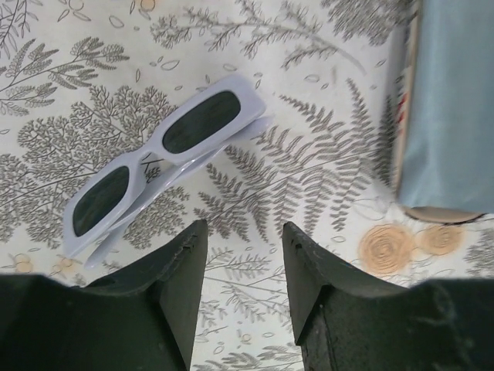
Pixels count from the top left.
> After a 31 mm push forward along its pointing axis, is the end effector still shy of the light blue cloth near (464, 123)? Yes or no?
yes
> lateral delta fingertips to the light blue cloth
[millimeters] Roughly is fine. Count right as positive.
+141
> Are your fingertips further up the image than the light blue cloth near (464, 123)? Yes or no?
no
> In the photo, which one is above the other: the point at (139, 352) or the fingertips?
the fingertips
